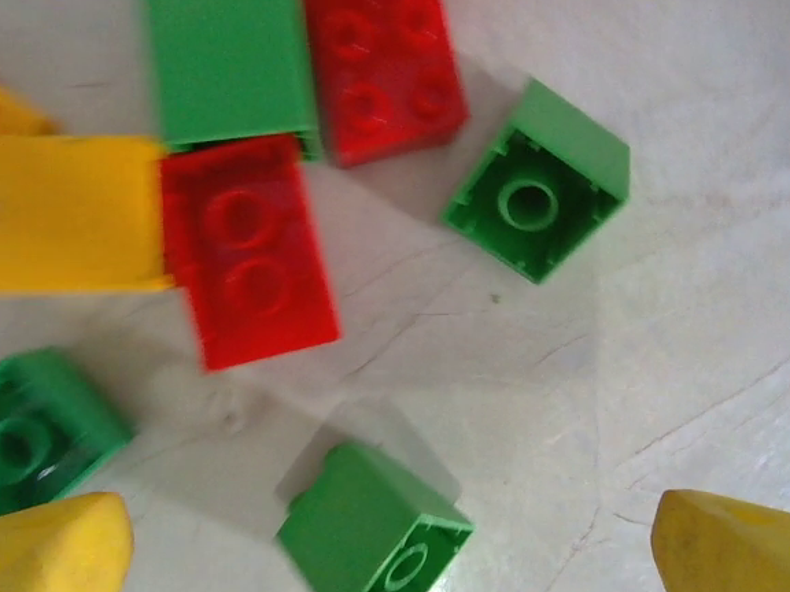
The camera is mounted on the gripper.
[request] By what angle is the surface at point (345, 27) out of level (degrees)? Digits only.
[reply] 3
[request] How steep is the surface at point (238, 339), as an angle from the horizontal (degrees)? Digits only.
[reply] 5
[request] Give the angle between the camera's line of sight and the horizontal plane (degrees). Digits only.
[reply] 85
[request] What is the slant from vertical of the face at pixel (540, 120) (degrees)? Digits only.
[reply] 45
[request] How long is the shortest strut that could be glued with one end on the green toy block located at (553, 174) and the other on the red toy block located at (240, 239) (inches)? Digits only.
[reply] 1.3
